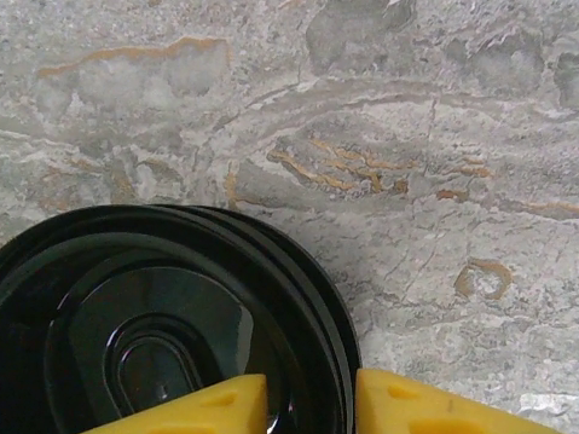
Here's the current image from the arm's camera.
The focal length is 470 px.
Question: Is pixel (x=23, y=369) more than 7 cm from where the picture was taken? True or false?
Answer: true

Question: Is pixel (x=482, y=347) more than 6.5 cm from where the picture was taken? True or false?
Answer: true

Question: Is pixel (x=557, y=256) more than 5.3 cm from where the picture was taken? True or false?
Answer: true

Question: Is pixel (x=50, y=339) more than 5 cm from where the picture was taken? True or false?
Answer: true

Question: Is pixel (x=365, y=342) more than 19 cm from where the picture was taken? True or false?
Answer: false

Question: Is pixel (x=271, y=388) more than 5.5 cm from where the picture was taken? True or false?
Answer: true

